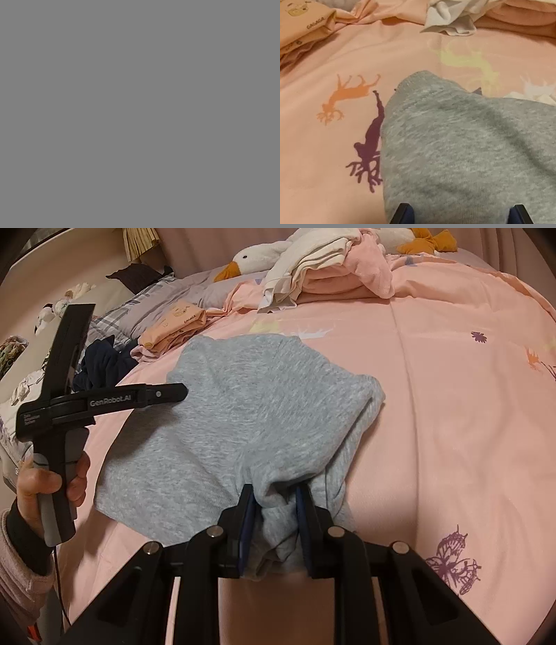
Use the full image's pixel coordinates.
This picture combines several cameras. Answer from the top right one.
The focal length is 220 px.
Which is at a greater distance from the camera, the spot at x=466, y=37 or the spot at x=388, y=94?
the spot at x=466, y=37
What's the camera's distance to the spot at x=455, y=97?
approximately 13.9 centimetres
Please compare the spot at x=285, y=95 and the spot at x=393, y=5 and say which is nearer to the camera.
the spot at x=285, y=95
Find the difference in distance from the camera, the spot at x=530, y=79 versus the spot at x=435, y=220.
approximately 14.8 centimetres
